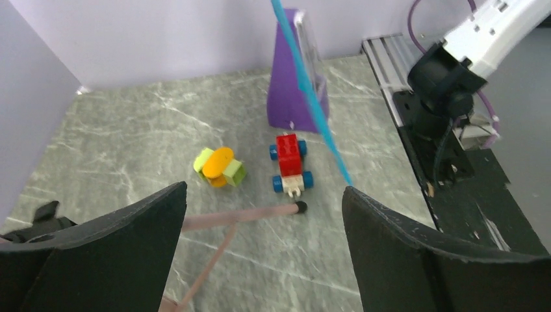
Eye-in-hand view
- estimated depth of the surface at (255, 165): 492 mm.
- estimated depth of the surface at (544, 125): 461 mm.
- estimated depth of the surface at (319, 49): 670 mm.
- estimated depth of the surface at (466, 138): 451 mm.
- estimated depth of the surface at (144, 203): 109 mm.
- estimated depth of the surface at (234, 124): 556 mm.
